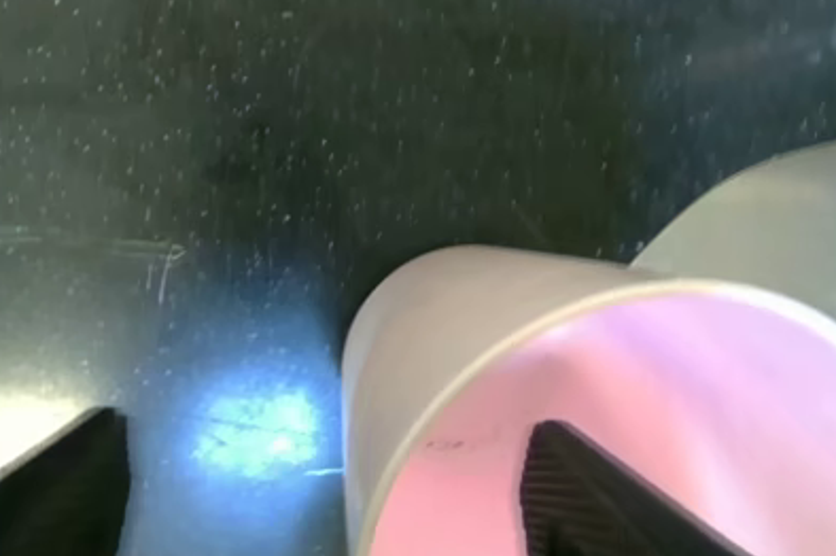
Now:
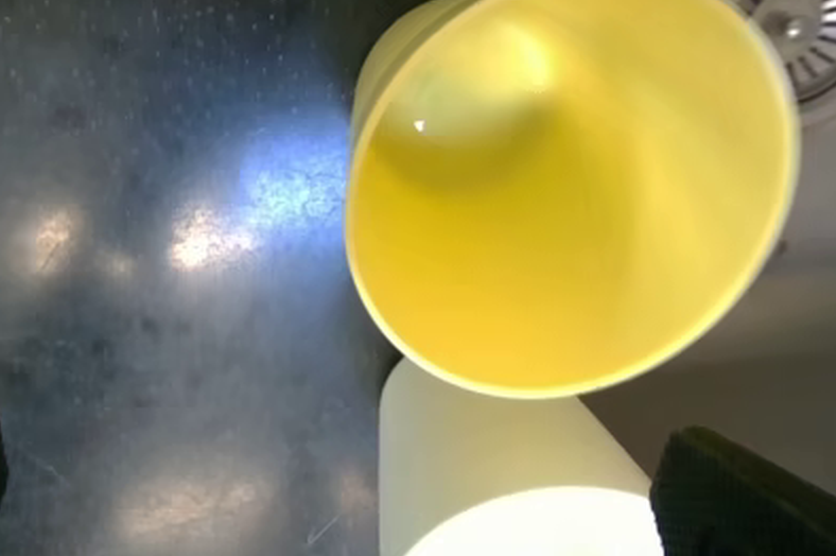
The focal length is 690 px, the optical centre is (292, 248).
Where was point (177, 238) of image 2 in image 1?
out of view
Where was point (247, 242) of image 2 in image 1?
out of view
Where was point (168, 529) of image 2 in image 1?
out of view
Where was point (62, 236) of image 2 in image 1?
out of view
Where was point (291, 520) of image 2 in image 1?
out of view
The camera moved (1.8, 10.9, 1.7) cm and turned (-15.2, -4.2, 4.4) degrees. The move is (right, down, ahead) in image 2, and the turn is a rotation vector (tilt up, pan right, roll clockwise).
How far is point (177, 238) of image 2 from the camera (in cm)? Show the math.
Same point in image 1: out of view, so can't triangulate
Depth ~ 19.7 cm
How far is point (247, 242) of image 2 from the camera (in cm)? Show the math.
Same point in image 1: out of view, so can't triangulate
Depth ~ 19.9 cm
